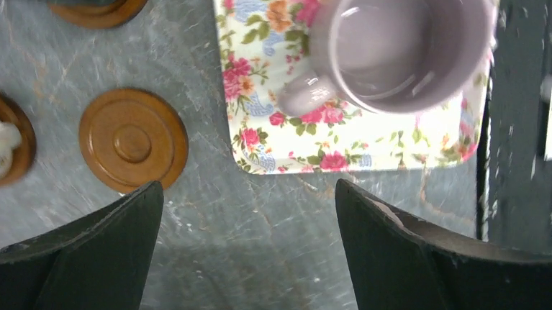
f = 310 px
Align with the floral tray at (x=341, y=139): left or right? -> right
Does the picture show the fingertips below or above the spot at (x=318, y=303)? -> above
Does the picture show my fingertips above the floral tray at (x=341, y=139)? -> no
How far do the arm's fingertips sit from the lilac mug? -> 19.9 cm
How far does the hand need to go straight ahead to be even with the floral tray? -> 10.7 cm
